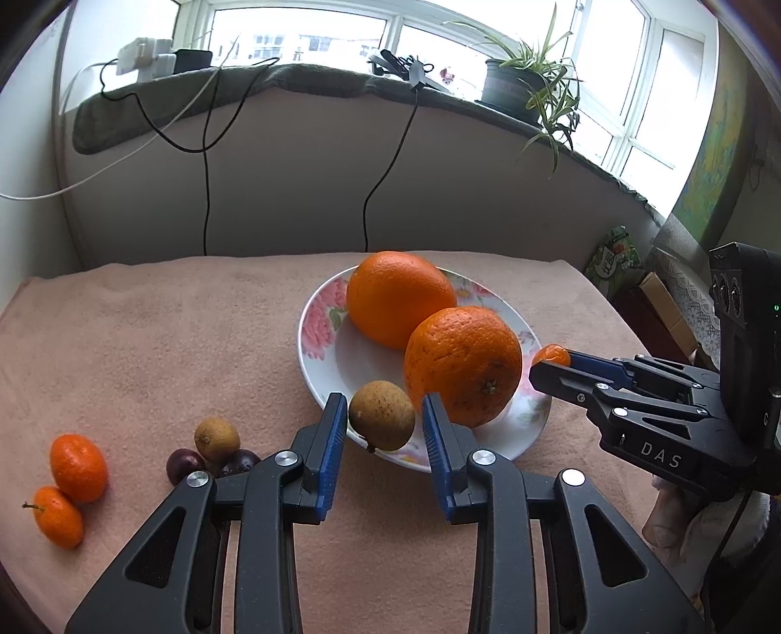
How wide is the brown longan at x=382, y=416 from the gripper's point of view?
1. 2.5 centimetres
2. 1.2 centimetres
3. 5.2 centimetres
1
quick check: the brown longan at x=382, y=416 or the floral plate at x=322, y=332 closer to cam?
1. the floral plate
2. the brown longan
2
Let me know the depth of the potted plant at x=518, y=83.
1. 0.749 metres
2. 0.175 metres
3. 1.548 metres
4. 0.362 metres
4
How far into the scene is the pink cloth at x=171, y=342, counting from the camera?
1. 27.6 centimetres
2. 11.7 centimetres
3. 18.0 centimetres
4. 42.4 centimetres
3
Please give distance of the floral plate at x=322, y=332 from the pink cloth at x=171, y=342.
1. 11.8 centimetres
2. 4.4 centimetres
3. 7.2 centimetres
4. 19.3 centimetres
1
